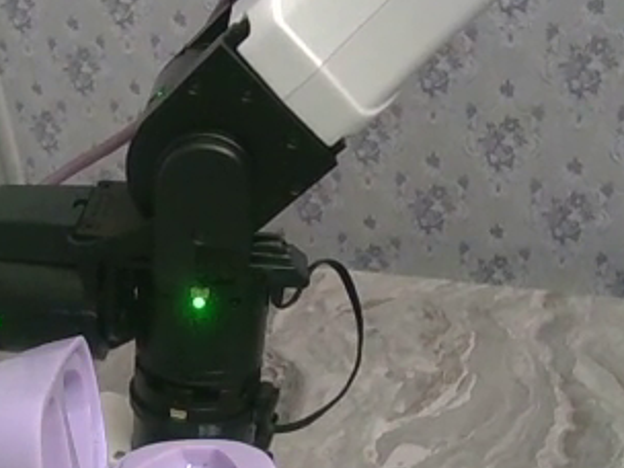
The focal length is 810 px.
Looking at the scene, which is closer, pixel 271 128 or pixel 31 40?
pixel 271 128

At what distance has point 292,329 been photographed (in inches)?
25.91

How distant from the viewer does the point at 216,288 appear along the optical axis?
314mm

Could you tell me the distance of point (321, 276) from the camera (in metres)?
0.732

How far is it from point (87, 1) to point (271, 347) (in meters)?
0.388

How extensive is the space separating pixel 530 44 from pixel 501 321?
221 millimetres

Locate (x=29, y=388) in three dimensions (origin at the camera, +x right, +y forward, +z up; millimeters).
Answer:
(-26, 71, -14)

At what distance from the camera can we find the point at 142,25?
769mm

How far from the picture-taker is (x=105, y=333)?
0.320 metres

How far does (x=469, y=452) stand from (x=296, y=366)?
0.149 m

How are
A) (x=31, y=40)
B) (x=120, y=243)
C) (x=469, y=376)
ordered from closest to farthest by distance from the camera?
(x=120, y=243)
(x=469, y=376)
(x=31, y=40)

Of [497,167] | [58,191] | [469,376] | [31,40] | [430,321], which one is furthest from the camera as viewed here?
[31,40]

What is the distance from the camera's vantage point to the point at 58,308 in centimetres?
31.2

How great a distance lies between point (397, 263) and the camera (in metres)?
0.806

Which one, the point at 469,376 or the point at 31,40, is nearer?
the point at 469,376

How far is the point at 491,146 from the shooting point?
2.398ft

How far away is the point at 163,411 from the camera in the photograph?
13.29 inches

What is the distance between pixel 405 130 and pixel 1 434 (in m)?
0.696

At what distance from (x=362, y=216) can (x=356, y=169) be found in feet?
0.158

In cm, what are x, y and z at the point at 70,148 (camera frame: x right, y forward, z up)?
(-26.1, 85.7, 9.2)

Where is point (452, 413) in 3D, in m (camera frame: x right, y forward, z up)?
(0.094, 0.557, -0.123)

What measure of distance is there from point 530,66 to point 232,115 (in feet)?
1.537

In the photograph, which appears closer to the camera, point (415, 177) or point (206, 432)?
point (206, 432)
